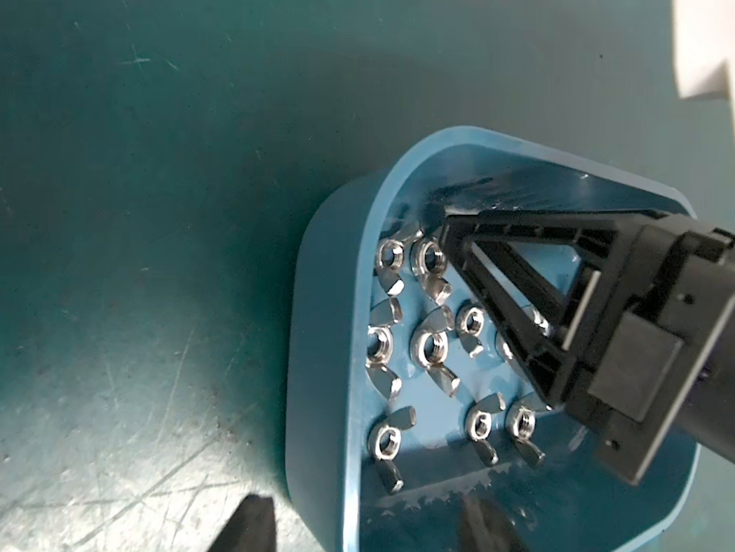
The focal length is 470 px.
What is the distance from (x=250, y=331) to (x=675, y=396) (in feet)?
0.452

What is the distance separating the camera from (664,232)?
0.465 feet

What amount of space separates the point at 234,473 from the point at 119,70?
0.136 m

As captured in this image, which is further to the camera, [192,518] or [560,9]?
[560,9]

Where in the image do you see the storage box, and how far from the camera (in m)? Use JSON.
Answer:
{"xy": [311, 303], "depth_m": 0.161}

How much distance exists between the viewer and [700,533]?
1.399 ft

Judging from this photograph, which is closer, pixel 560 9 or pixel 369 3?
pixel 369 3

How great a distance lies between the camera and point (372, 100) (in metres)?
0.206

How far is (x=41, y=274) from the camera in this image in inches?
5.53

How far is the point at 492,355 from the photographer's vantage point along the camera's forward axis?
0.255 metres

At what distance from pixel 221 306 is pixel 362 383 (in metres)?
0.067

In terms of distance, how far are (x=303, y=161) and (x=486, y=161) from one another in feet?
0.235

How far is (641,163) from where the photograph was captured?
34.7 centimetres

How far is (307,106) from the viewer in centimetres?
18.8

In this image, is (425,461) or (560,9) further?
(560,9)

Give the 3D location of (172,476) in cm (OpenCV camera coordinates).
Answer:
(-6.7, 6.4, 16.4)

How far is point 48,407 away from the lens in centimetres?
14.3

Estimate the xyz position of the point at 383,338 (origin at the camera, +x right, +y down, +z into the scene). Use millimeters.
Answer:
(7, 25, 207)
